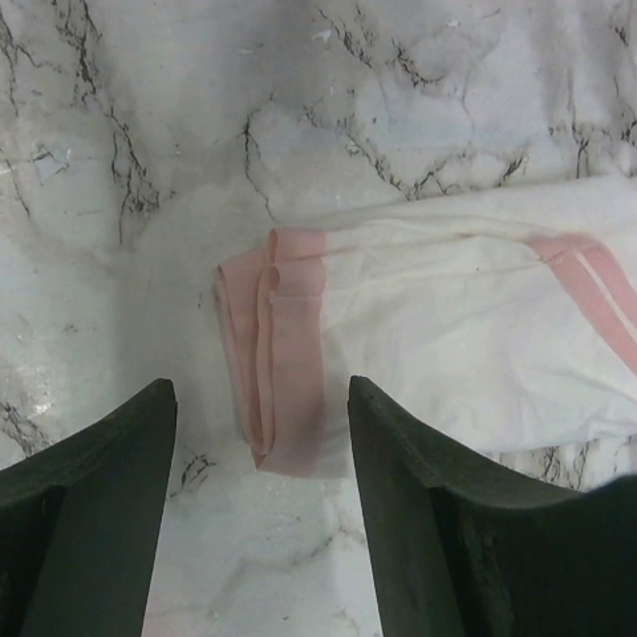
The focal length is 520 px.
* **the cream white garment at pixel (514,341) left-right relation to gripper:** Right
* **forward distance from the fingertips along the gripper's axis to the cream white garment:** 3 cm
